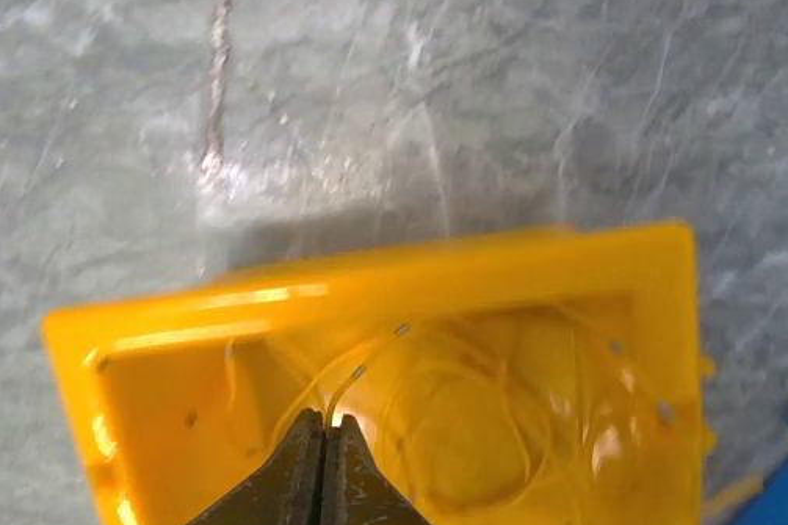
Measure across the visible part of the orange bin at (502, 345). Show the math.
Physical span ≈ 11.8 cm
Edge pixels: (69, 419), (698, 396)
Apparent span = √((698 − 69)² + (419 − 396)²) = 629 px
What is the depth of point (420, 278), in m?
0.118
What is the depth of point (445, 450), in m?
0.210
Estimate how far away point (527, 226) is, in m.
0.188
